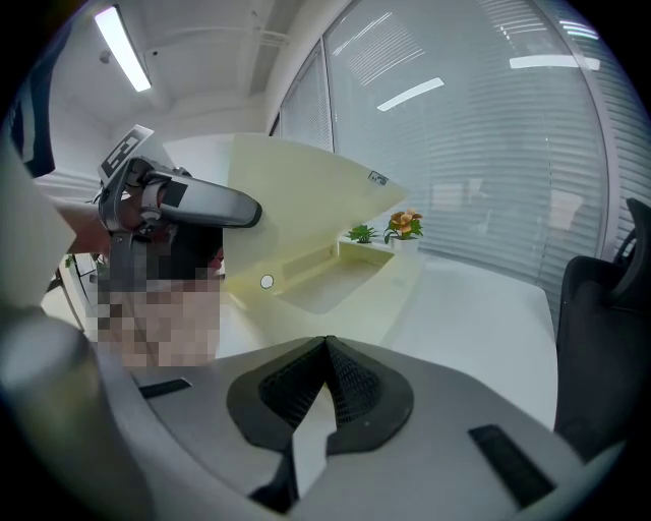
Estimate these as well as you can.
distance camera the point at <464, 294>
(in cm) Leave out the unit. Answer: 23.1
I want to know how far the point at <245, 248> is from the camera. (in cm) Leave out the unit. Answer: 14.2
Between the point at <194, 193> and the point at <356, 154>, which is further from where the shot was taken? Answer: point at <356, 154>
What's the range from the camera to the point at <455, 362> (cm)? Leave out the unit. Answer: 12.3
quick check: the point at <389, 214> or the point at <457, 163> closer to cam? Answer: point at <457, 163>
Between the point at <455, 362> and the point at <389, 214>, how far is it (cm)? Leave out the unit. Answer: 56.8
